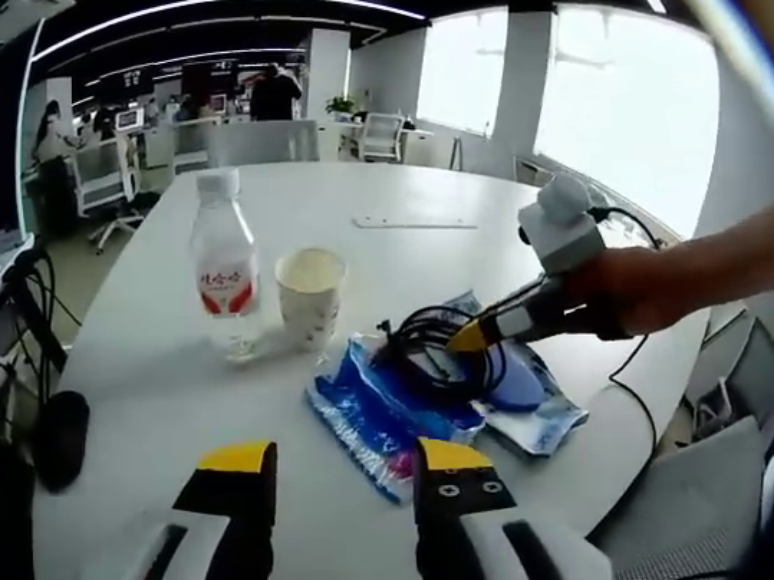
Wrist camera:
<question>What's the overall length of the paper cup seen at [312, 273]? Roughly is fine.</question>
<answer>0.10m, roughly.</answer>
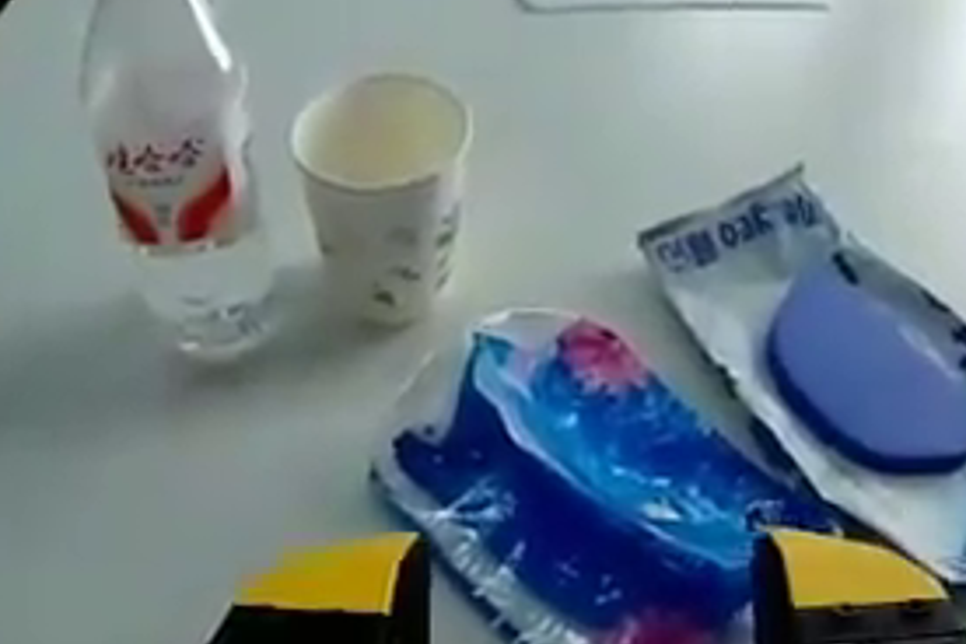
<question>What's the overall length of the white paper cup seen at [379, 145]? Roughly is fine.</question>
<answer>0.10m, roughly.</answer>
